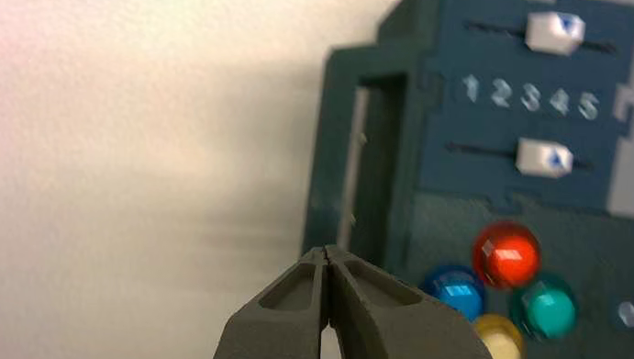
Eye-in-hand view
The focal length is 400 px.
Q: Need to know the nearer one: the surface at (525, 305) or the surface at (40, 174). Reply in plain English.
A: Depth-wise, of the surface at (525, 305) and the surface at (40, 174), the nearer is the surface at (525, 305).
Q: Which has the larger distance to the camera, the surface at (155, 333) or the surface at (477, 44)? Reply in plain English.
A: Of the surface at (155, 333) and the surface at (477, 44), the one sitting further away is the surface at (155, 333).
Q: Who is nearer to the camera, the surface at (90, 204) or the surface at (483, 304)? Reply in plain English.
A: In the comparison between the surface at (90, 204) and the surface at (483, 304), the closer to the camera is the surface at (483, 304).
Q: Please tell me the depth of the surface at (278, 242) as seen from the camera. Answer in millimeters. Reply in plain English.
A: Along the camera's viewing axis, the surface at (278, 242) is 269 millimetres out.
